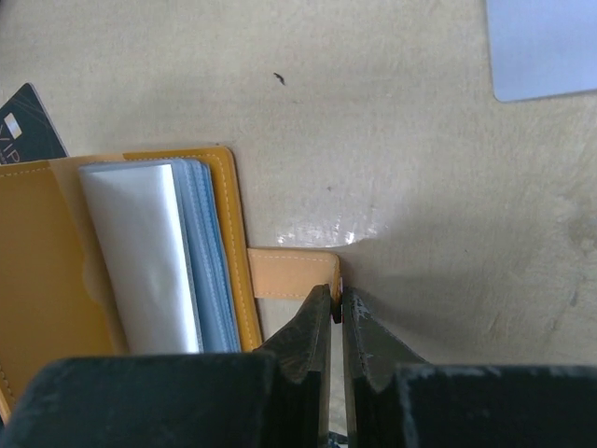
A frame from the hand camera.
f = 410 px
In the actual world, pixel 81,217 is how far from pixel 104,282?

2.8cm or so.

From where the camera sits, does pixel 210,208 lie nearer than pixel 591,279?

no

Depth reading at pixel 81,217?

Estimated at 16.8cm.

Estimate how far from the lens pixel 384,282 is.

Maybe 14.2cm.

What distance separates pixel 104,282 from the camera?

That's 17.4cm.

